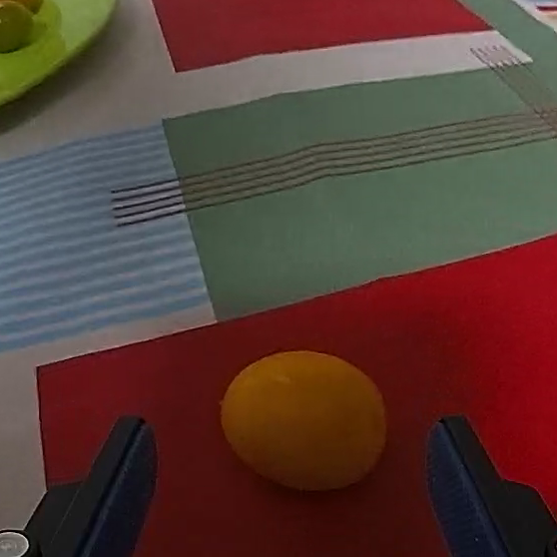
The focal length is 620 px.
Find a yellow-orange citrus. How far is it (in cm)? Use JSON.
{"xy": [303, 421], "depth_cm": 12.9}
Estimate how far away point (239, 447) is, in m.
0.136
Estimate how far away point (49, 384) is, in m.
0.162
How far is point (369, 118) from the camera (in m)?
0.247
